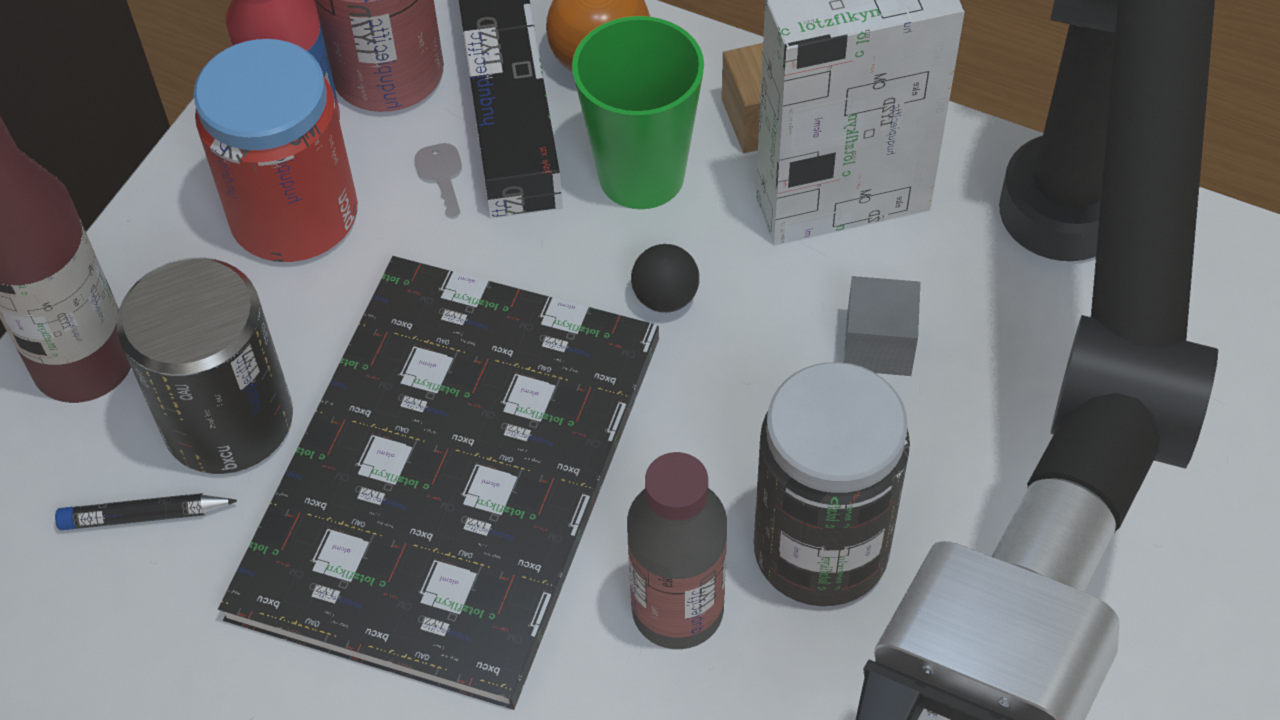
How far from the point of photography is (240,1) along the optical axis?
3.631 ft

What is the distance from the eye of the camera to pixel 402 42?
1.156 metres

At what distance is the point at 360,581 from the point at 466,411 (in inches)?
4.58

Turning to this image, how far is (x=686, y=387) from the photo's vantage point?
109.1 centimetres

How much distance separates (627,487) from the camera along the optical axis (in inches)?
41.58

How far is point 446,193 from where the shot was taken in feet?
3.834

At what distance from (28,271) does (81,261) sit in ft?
0.110

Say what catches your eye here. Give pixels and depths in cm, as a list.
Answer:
- key (441, 172): 117.7 cm
- box (852, 110): 105.8 cm

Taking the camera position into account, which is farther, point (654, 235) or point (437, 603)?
point (654, 235)

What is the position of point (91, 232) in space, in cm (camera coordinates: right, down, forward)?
(-33.2, -7.7, 116.1)

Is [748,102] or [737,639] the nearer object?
[737,639]

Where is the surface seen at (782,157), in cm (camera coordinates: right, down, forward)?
(8.0, -11.4, 107.6)

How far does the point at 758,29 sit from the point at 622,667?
4.895ft

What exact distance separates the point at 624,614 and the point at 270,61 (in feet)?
1.201

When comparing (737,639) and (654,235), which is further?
(654,235)

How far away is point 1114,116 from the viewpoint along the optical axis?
890mm

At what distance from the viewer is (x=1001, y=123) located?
1193 millimetres

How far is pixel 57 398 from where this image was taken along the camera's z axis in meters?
1.093
